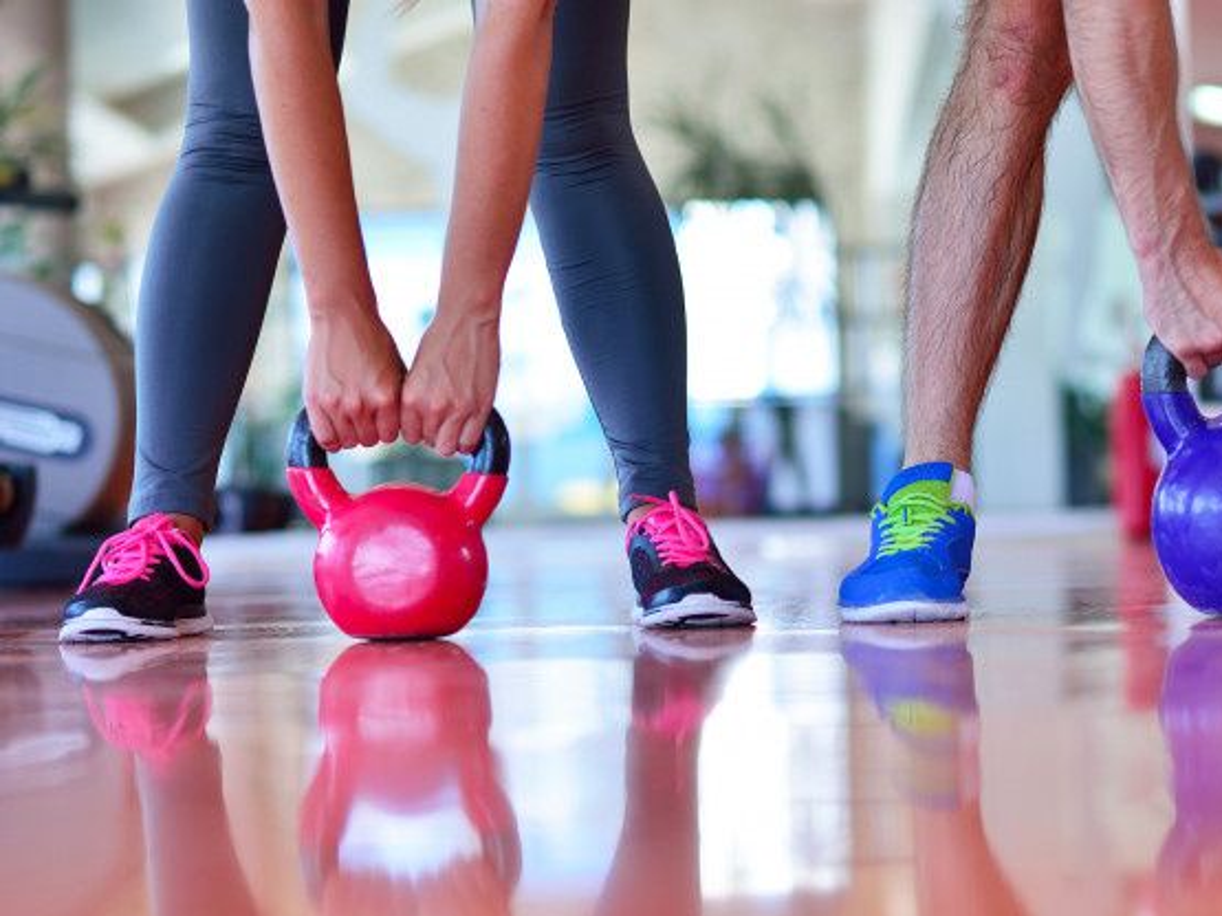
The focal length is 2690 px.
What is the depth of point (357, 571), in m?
2.03
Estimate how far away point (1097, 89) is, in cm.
196.1
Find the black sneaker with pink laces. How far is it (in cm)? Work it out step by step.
Location: (139, 589)
Opposite edges: (60, 635), (199, 553)
Size in pixels = sqrt((199 - 60)^2 + (635 - 553)^2) = 161 px
Actual size: about 13.2 cm
Depth = focal length * actual size / size in pixels = 2690 * 13.2 / 161 = 220.5 cm
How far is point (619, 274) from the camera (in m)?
2.20
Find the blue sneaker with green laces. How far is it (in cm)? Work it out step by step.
Location: (914, 551)
Opposite edges: (884, 622), (950, 463)
Size in pixels = sqrt((950 - 884)^2 + (622 - 463)^2) = 172 px
Actual size: about 13.7 cm
Depth = focal length * actual size / size in pixels = 2690 * 13.7 / 172 = 214.3 cm
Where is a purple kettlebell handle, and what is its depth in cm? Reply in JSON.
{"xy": [1190, 417], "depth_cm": 203.0}
